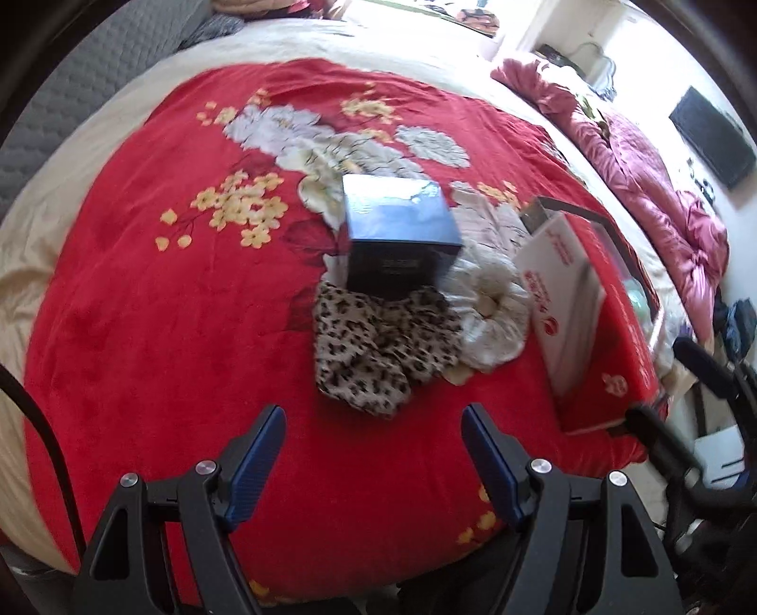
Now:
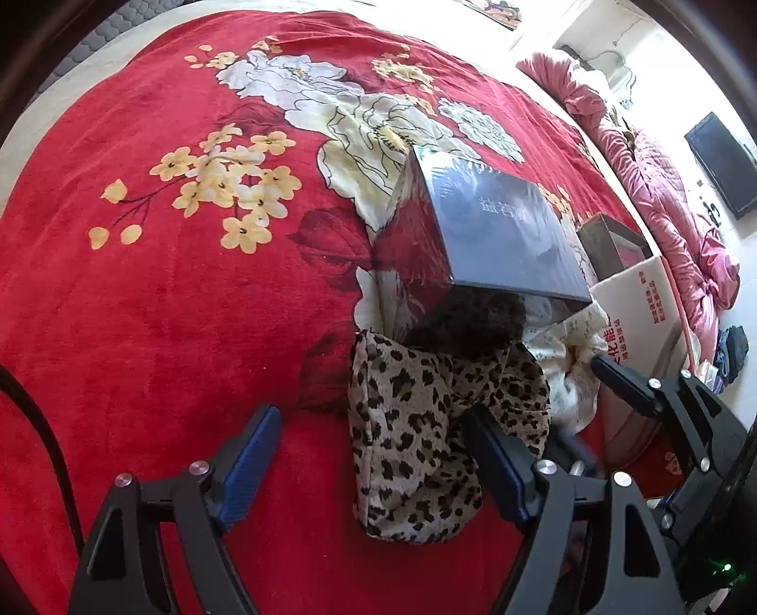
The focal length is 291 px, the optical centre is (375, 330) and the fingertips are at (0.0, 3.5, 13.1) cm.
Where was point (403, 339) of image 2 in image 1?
[347, 287]
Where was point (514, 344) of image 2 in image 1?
[427, 288]
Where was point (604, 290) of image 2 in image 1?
[524, 251]
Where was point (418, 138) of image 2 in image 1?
[372, 164]
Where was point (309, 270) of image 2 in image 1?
[293, 256]
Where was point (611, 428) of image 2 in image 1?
[550, 366]
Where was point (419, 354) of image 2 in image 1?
[355, 293]
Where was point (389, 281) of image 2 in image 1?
[341, 258]
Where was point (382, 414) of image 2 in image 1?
[329, 320]
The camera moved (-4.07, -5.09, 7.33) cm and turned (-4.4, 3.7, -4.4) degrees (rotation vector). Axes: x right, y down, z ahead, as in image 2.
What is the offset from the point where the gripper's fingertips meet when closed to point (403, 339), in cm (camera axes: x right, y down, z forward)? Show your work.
Same point in image 1: (347, 287)
Lens distortion: small
Corrected for the turn = (347, 287) rotated by (4.4, -3.7, 4.4) degrees = (332, 261)
Shift in y = 261 - 339 = -78 px
Pixels from centre = 261 - 330 = -69 px
Depth = (focal length * move down - pixels from centre * move ahead) / shift = (291 * (-5.09) - (-69) * 7.33) / (-78) = (-1481.19 - (-505.77)) / (-78) = -975.42 / (-78) = 12.5 cm
Right of the camera = (x - centre x) * depth / focal length = (403 - 375) * 12.5 / 291 = 1.2 cm
Down from the camera = (y - centre y) * depth / focal length = (339 - 330) * 12.5 / 291 = 0.4 cm
From the fingertips = (right, down, depth) - fingertips = (1.2, 0.4, 12.5) - (0.0, 3.5, 13.1) = (1.2, -3.1, -0.6) cm
If I closed now, would that point be between the fingertips? no
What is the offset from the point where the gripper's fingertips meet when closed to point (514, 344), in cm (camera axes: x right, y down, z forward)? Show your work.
Same point in image 1: (427, 288)
Lens distortion: too large to triangulate
Depth by eye ~ 12.7 cm
Right of the camera ~ 6.6 cm
Down from the camera ~ 0.7 cm
From the fingertips = (right, down, depth) - fingertips = (6.6, 0.7, 12.7) - (0.0, 3.5, 13.1) = (6.6, -2.8, -0.4) cm
If I closed now, would that point be between the fingertips? no
